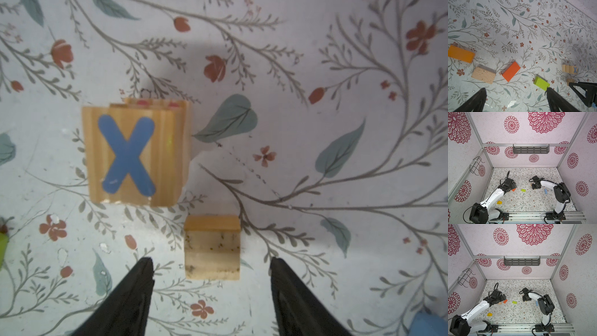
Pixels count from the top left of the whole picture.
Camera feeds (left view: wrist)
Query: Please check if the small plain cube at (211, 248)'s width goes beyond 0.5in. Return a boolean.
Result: True
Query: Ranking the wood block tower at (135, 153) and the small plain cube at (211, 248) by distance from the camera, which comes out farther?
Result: The small plain cube.
